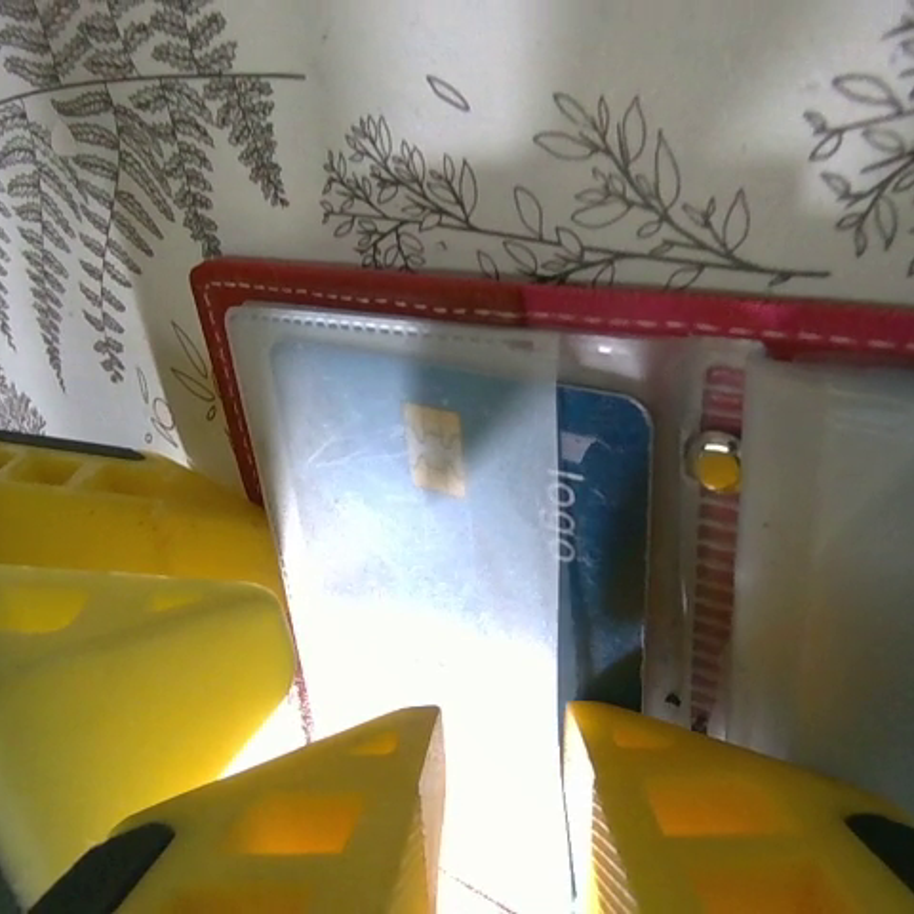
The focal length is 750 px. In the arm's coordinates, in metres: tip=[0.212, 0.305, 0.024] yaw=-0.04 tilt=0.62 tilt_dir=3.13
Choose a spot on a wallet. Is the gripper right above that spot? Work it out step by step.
Wallet: at (789, 528)
Going straight down, the gripper lands at: (537, 705)
Offset right in the picture ≈ 0.028 m
Offset up in the picture ≈ 0.036 m
Picture right, in the arm's axes = (cos(yaw), sin(yaw)) = (cos(-0.04), sin(-0.04)) = (0.999, -0.040)
Picture up, in the arm's axes = (-sin(yaw), cos(yaw)) = (0.040, 0.999)
Move = offset right * picture right + offset up * picture up = 0.028 * (0.999, -0.040) + 0.036 * (0.040, 0.999) = (0.029, 0.035) m
Target = tip + move = (0.212, 0.305) + (0.029, 0.035) = (0.241, 0.340) m
Distance to move = sqrt(0.029^2 + 0.035^2) = 0.045 m
Lined up (within 0.02 m)? 0.045 >= 0.02, so no
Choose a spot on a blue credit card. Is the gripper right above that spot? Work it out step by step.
Blue credit card: at (598, 494)
Going straight down, the gripper lands at: (537, 705)
Offset right in the picture ≈ 0.008 m
Offset up in the picture ≈ 0.034 m
Picture right, in the arm's axes = (cos(yaw), sin(yaw)) = (cos(-0.04), sin(-0.04)) = (0.999, -0.040)
Picture up, in the arm's axes = (-sin(yaw), cos(yaw)) = (0.040, 0.999)
Move = offset right * picture right + offset up * picture up = 0.008 * (0.999, -0.040) + 0.034 * (0.040, 0.999) = (0.009, 0.034) m
Target = tip + move = (0.212, 0.305) + (0.009, 0.034) = (0.221, 0.339) m
Distance to move = sqrt(0.009^2 + 0.034^2) = 0.035 m
Lined up (within 0.02 m)? 0.035 >= 0.02, so no
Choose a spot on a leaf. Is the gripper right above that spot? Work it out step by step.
Leaf: at (861, 86)
Going straight down, the gripper lands at: (537, 705)
Offset right in the picture ≈ 0.026 m
Offset up in the picture ≈ 0.074 m
Picture right, in the arm's axes = (cos(yaw), sin(yaw)) = (cos(-0.04), sin(-0.04)) = (0.999, -0.040)
Picture up, in the arm's axes = (-sin(yaw), cos(yaw)) = (0.040, 0.999)
Move = offset right * picture right + offset up * picture up = 0.026 * (0.999, -0.040) + 0.074 * (0.040, 0.999) = (0.029, 0.073) m
Target = tip + move = (0.212, 0.305) + (0.029, 0.073) = (0.241, 0.378) m
Distance to move = sqrt(0.029^2 + 0.073^2) = 0.079 m
Lined up (within 0.02 m)? 0.079 >= 0.02, so no
